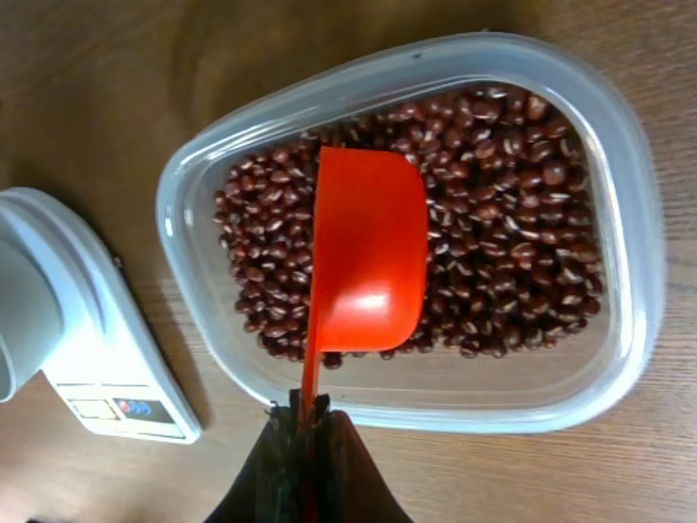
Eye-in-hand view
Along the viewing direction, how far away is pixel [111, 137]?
27.9 cm
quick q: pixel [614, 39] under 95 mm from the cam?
no
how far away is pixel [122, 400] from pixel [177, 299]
11.8 cm
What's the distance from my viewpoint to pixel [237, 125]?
14.9 cm
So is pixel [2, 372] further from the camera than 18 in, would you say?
no
